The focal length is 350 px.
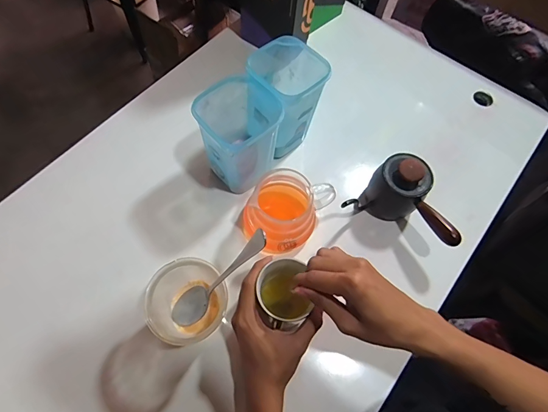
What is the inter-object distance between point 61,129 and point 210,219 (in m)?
1.52

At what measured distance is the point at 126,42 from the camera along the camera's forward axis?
169.3 cm

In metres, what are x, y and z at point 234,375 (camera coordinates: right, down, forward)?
(-0.049, 0.209, 0.445)

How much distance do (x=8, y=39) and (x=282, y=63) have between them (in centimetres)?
180.4

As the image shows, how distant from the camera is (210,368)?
445 millimetres

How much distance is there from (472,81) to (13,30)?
6.511 feet

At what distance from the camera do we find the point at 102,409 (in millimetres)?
433

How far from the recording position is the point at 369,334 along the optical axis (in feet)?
1.10

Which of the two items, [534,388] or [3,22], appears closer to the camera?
[534,388]

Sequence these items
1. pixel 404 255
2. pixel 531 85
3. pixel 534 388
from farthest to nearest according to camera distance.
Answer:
pixel 531 85
pixel 404 255
pixel 534 388

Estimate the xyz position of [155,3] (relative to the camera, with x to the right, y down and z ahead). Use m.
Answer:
(-0.558, -0.953, 1.615)

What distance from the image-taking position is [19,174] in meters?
1.53

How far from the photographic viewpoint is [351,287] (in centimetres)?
32.1

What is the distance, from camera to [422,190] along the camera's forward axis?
18.65 inches

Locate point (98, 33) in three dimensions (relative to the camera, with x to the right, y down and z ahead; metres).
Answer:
(-0.864, -0.851, 1.686)

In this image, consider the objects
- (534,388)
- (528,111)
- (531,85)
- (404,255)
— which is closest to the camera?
(534,388)

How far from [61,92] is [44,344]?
5.377 feet

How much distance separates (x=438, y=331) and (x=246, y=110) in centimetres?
36.5

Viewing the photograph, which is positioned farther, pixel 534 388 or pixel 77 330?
pixel 77 330

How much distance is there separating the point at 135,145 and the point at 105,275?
20.3cm

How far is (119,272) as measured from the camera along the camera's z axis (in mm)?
489

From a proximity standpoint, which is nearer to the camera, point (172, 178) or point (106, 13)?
point (172, 178)

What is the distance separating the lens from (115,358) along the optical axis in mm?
448
